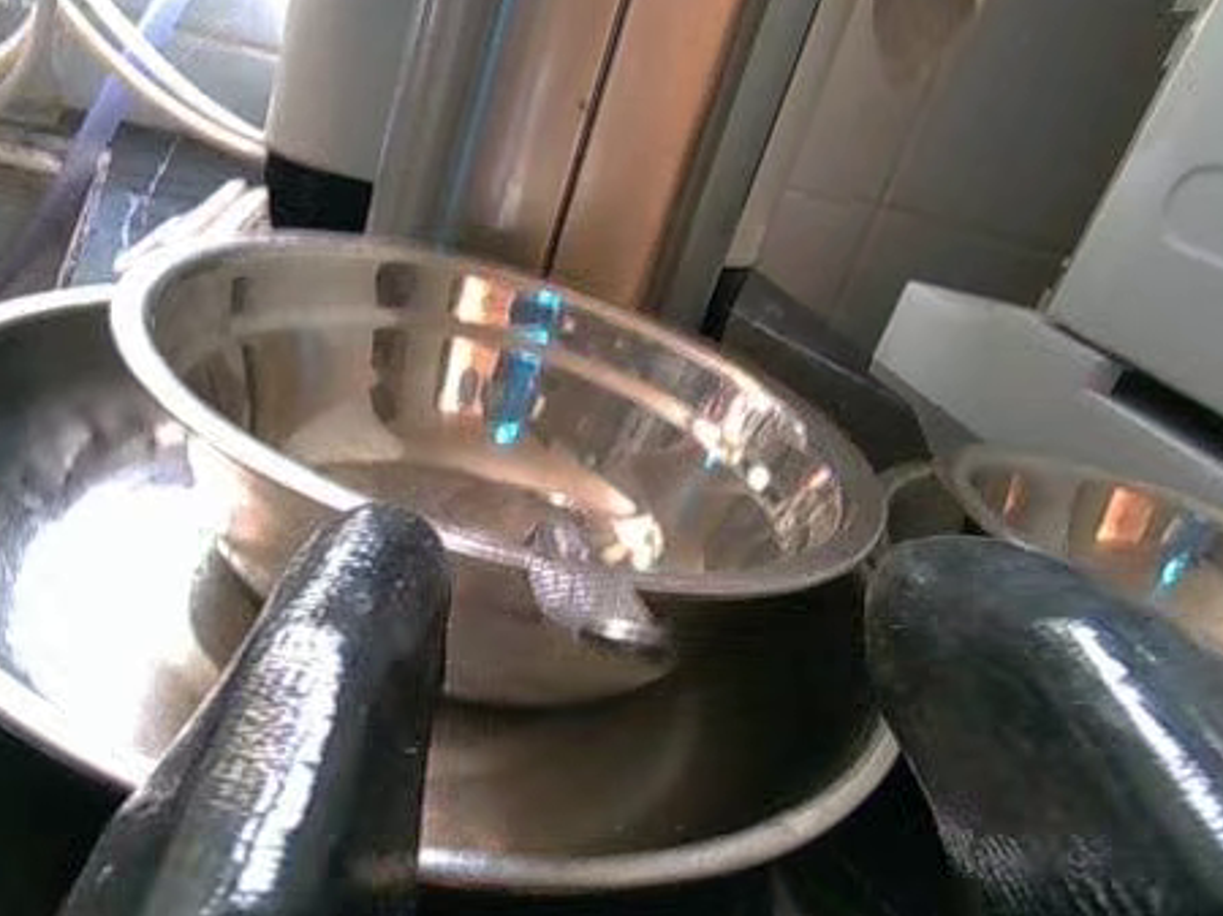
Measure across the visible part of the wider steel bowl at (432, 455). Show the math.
Physical size ≈ 11.4 cm
Edges: (113, 317), (761, 599)
Size in the image = √((761 − 113)² + (599 − 317)²) = 707 px
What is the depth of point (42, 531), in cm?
19.3
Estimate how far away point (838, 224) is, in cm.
63.0
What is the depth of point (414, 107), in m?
0.324
